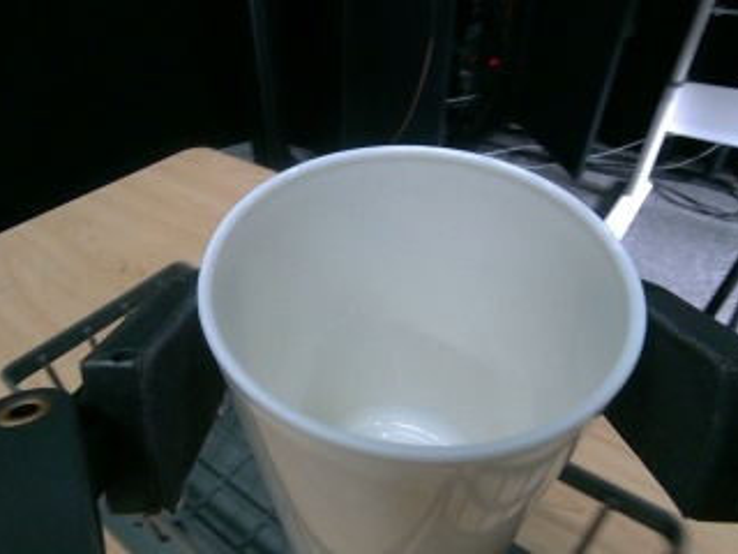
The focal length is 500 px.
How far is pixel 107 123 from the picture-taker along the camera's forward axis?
1.193 meters

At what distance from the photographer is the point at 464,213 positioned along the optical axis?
9.7 centimetres

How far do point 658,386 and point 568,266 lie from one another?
23mm

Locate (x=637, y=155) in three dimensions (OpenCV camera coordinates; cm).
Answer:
(96.9, -43.7, 182.8)

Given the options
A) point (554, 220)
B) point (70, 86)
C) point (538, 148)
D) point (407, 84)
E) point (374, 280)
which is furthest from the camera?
point (538, 148)

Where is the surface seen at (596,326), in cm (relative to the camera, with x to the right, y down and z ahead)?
(3.6, 0.8, 8.1)

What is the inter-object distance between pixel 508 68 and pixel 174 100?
4.065 ft

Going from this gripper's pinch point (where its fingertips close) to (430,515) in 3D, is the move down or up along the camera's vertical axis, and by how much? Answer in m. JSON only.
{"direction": "down", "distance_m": 0.022}

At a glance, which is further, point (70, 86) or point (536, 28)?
point (536, 28)

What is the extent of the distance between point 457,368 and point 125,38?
4.309ft

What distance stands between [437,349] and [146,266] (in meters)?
0.346

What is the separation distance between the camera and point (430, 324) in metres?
0.128

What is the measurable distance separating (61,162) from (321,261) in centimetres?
128.0

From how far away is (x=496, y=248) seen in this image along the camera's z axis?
0.322 ft

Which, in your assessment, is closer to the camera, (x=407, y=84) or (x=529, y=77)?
(x=407, y=84)

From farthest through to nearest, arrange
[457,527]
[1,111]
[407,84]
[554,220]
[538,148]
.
[538,148] → [407,84] → [1,111] → [554,220] → [457,527]

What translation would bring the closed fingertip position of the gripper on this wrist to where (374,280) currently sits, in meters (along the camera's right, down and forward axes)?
(-0.004, -0.006, 0.002)

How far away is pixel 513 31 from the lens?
182.2cm

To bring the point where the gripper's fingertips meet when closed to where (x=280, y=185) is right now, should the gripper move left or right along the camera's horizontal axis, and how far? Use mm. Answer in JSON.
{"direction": "left", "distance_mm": 21}

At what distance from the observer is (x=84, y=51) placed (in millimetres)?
1091

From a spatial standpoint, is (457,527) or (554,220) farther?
(554,220)

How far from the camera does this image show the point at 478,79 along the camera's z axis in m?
1.799

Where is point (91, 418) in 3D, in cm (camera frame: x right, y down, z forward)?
(-3.7, 1.9, 6.6)

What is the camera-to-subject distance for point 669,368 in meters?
0.075

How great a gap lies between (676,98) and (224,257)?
1705 millimetres

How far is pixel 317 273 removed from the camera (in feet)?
0.338

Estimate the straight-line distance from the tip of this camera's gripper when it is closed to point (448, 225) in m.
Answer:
0.023
